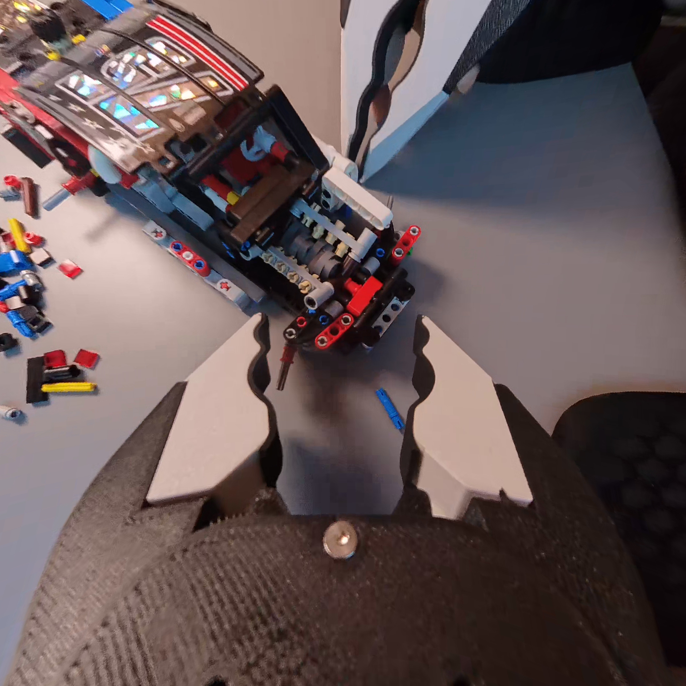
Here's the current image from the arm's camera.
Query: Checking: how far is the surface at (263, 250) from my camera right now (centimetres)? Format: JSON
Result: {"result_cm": 13.7}
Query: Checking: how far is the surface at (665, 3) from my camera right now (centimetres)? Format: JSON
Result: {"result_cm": 21.7}
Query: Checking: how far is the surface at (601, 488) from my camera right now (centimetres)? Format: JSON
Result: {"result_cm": 14.5}
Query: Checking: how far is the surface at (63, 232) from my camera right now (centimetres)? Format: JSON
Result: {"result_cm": 17.2}
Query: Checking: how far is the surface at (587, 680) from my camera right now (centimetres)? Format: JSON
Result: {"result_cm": 3.7}
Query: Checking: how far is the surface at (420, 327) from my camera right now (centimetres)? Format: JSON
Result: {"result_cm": 12.2}
